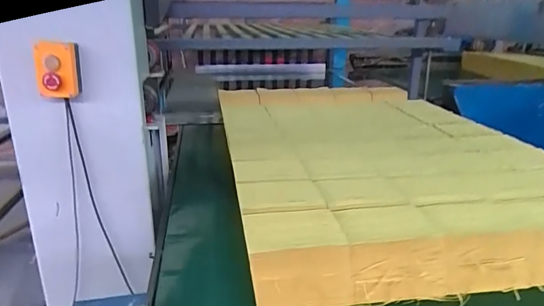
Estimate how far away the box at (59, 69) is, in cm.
86.3
